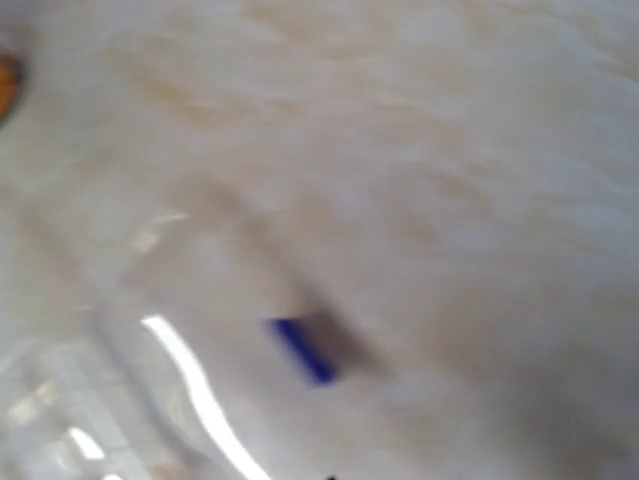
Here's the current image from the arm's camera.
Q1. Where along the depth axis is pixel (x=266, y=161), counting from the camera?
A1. 18.5 cm

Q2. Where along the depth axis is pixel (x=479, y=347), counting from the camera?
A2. 15.9 cm

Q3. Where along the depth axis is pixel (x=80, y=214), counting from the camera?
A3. 19.2 cm

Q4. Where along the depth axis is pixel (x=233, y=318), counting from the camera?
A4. 17.4 cm

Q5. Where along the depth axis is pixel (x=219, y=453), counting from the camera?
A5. 16.4 cm

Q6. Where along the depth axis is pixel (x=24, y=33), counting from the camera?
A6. 22.0 cm

